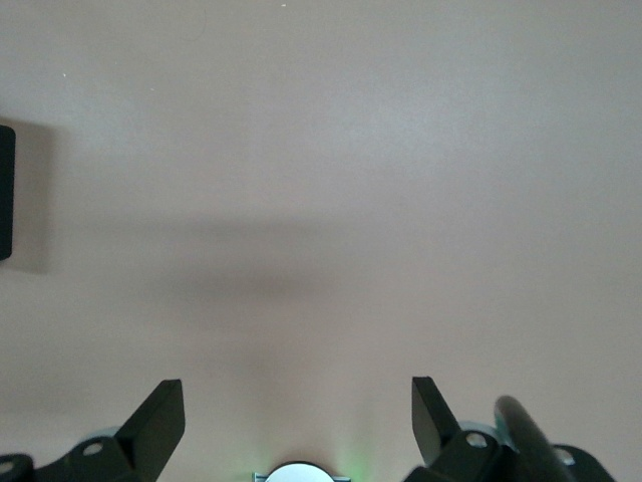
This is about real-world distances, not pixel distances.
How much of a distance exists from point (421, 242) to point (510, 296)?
179 mm

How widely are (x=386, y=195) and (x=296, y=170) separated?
0.497ft

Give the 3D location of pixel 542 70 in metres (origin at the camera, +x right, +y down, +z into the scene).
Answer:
(0.333, -0.262, 0.586)

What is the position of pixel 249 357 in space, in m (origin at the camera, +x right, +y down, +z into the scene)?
(-0.133, 0.206, 0.693)

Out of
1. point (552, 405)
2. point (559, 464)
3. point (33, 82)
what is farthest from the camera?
point (552, 405)

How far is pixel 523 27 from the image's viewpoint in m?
0.58

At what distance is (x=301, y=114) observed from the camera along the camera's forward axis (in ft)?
2.00

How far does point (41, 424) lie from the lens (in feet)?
2.41

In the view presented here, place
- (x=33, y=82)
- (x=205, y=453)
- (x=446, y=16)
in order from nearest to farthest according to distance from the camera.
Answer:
(x=446, y=16)
(x=33, y=82)
(x=205, y=453)

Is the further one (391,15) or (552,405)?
(552,405)

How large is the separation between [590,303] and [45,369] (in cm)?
97.7

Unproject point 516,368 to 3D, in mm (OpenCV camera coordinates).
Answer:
(339, 221, 678)

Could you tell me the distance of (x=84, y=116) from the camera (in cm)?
62.2

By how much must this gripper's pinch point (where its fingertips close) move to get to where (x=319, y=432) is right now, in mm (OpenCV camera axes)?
(3, 292, 554)

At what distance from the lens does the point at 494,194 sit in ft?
2.04

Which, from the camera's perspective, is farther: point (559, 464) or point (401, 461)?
point (401, 461)

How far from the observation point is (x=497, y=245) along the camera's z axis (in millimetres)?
639

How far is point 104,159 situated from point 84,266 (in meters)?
0.19

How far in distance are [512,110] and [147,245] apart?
63.1 cm

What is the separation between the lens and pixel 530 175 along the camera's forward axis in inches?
24.23

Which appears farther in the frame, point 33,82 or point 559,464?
point 33,82

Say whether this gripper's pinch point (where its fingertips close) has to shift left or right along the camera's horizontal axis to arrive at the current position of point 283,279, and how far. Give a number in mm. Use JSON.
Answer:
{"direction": "left", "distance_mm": 58}

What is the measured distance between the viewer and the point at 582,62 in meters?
0.58

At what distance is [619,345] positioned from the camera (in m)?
0.66

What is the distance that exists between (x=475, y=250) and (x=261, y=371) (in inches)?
16.86

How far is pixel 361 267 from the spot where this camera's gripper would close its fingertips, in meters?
0.50

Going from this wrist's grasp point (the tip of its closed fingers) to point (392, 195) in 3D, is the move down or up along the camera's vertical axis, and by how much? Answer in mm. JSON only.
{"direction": "up", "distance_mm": 136}
